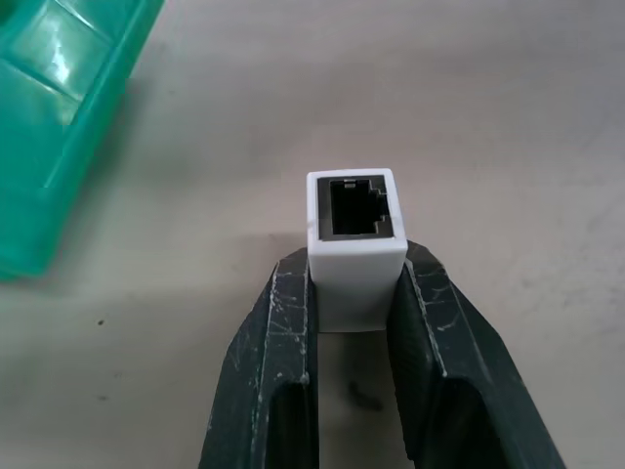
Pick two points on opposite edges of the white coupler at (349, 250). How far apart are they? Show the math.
Actual span ≈ 1.8 cm
Edge pixels: (309, 253), (406, 246)
Apparent span = √((406 − 309)² + (253 − 246)²) = 97 px
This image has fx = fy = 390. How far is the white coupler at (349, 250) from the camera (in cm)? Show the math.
Depth = focal length × actual span ÷ apparent span = 390 × 1.8 ÷ 97 = 7.2 cm
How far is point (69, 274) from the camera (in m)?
0.107
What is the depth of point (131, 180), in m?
0.126
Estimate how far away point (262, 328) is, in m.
0.066
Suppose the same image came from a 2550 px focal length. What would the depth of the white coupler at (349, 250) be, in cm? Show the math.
Depth = focal length × actual span ÷ apparent span = 2550 × 1.8 ÷ 97 = 47.3 cm
